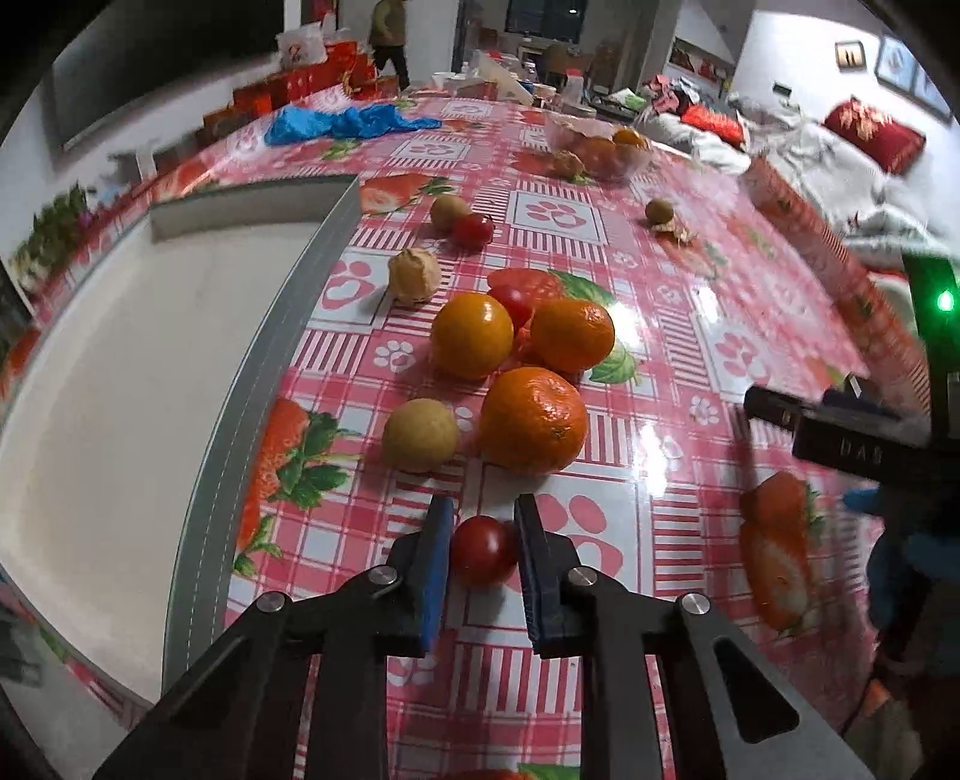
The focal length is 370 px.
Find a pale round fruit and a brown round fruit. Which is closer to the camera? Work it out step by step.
Pale round fruit: pixel (421, 434), depth ≈ 12.3 cm
Brown round fruit: pixel (658, 209), depth ≈ 26.4 cm
Compare the depths: 12.3 < 26.4
Answer: pale round fruit
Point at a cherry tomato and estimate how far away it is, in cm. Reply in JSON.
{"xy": [485, 543], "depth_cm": 10.8}
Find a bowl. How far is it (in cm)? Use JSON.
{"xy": [608, 161], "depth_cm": 30.3}
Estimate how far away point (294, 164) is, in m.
0.293
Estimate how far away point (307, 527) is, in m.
0.120
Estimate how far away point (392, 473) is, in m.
0.136
